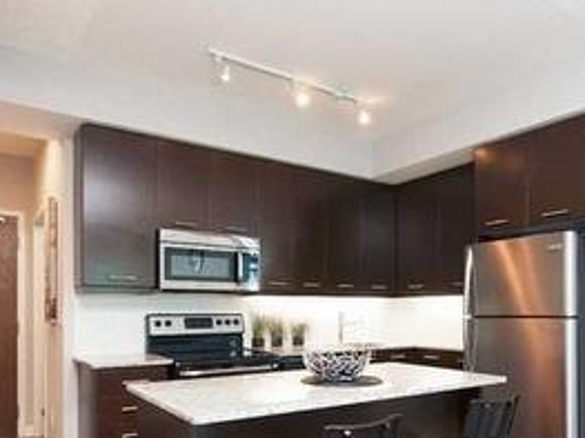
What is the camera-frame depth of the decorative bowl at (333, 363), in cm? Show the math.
Edges: (302, 359), (373, 355)
Real span across the view ≈ 30.0 cm
Span in the image = √((373 - 302)² + (359 - 355)²) = 71 px
Focal length ≈ 550 px
Distance = focal length · real span / span in the image = 550 · 30.0 / 71 = 232.4 cm
